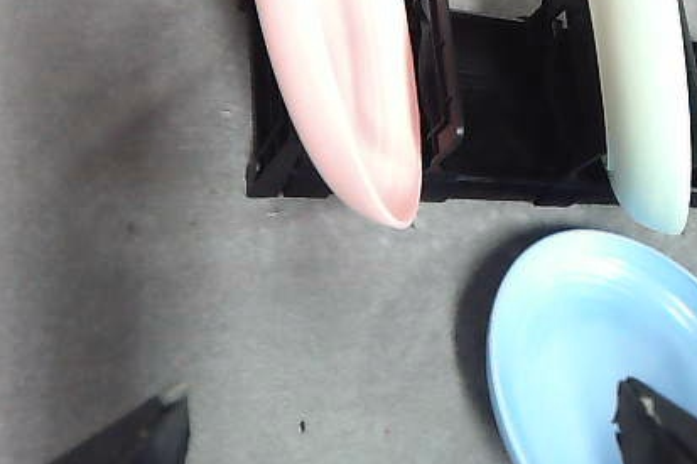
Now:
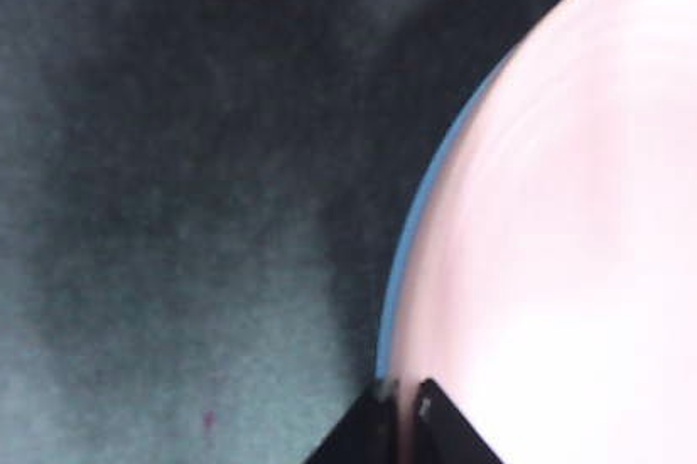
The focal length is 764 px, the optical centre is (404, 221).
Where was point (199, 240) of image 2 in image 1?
[381, 352]
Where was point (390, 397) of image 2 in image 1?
on the gripper
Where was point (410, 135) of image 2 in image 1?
[463, 309]
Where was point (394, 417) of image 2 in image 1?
on the gripper
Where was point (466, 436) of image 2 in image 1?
on the gripper
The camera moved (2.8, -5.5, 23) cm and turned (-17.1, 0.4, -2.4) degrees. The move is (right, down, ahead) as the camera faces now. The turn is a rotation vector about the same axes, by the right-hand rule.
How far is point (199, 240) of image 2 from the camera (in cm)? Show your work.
In image 1: (381, 352)
Lens distortion: small
Corrected for the turn = (381, 352) rotated by (17.1, -0.4, 2.4) degrees = (375, 121)
Shift in x = 375 - 199 = 176 px
Pixels from centre = 375 - 404 = -29 px
Depth = (focal length × move right - pixels from centre × move ahead) / shift = (764 × 2.8 - (-29) × 23) / 176 = (2139.2 - (-667)) / 176 = 2806.2 / 176 = 15.9 cm
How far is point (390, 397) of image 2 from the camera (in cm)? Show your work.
In image 1: it moves with the camera, so can't triangulate
Depth ≈ 11.5 cm
